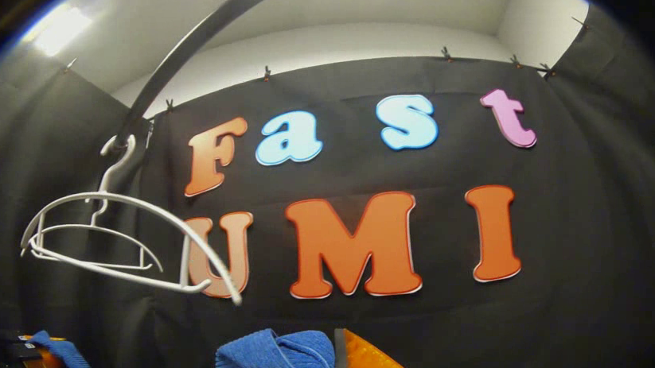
Compute the depth of pixel (330,100) in camera coordinates.
=> 940 millimetres
which one closer to camera, pixel (473,358) or pixel (426,85)?
=> Pixel (473,358)
What's the z-distance of pixel (360,76) from the camera?
=> 966 millimetres
Pixel (250,198) closer than pixel (213,63)? Reply YES or NO.
=> YES
Pixel (250,198) and pixel (473,358): distance?
=> 951 millimetres
How far does the camera sit from pixel (477,181)?
=> 708 millimetres
